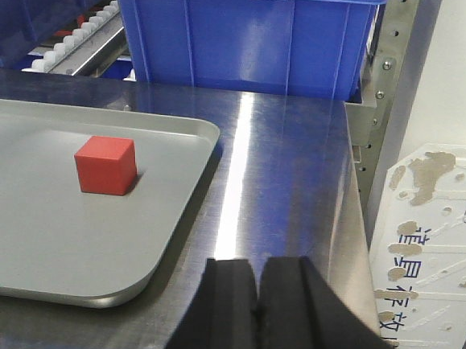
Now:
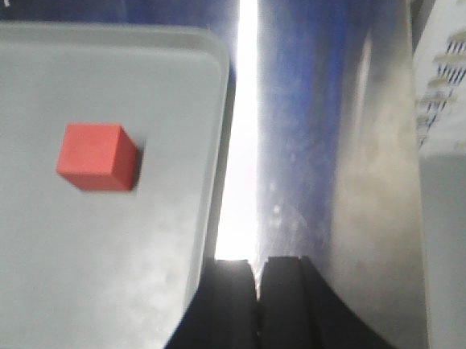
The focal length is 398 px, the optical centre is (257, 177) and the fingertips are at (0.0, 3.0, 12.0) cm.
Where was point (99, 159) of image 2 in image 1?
[110, 152]
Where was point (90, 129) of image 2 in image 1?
[109, 139]
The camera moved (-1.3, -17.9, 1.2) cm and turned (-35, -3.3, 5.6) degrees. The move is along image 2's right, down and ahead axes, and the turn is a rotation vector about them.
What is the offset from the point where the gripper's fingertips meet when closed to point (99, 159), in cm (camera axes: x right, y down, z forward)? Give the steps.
In image 1: (110, 152)
Lens distortion: small
With the camera's turn undone = (110, 152) rotated by (35, 3.3, -5.6) degrees = (86, -116)
Disparity in y = -116 - 159 = -275 px
Pixels from centre = -116 - 177 = -293 px
Depth = (focal length × move down - pixels from centre × move ahead) / disparity = (398 × (-17.9) - (-293) × 1.2) / (-275) = (-7124.2 - (-351.6)) / (-275) = -6772.6 / (-275) = 24.6 cm
Right of the camera = (x - centre x) × depth / focal length = (99 - 257) × 24.6 / 398 = -9.8 cm
Down from the camera = (y - centre y) × depth / focal length = (159 - 177) × 24.6 / 398 = -1.1 cm
Offset = (right, down, depth) - fingertips = (-9.8, -1.1, 24.6) - (0.0, 3.0, 12.0) = (-9.8, -4.1, 12.6) cm
Between the fingers? no
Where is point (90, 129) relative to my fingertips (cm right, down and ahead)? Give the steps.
In image 1: (109, 139)
Lens distortion: small
With the camera's turn undone = (109, 139) rotated by (35, 3.3, -5.6) degrees = (79, -136)
Disparity in y = -136 - 129 = -265 px
Pixels from centre = -136 - 177 = -313 px
Depth = (focal length × move down - pixels from centre × move ahead) / disparity = (398 × (-17.9) - (-313) × 1.2) / (-265) = (-7124.2 - (-375.6)) / (-265) = -6748.6 / (-265) = 25.5 cm
Right of the camera = (x - centre x) × depth / focal length = (90 - 257) × 25.5 / 398 = -10.7 cm
Down from the camera = (y - centre y) × depth / focal length = (129 - 177) × 25.5 / 398 = -3.1 cm
Offset = (right, down, depth) - fingertips = (-10.7, -3.1, 25.5) - (0.0, 3.0, 12.0) = (-10.7, -6.1, 13.5) cm
Between the fingers? no
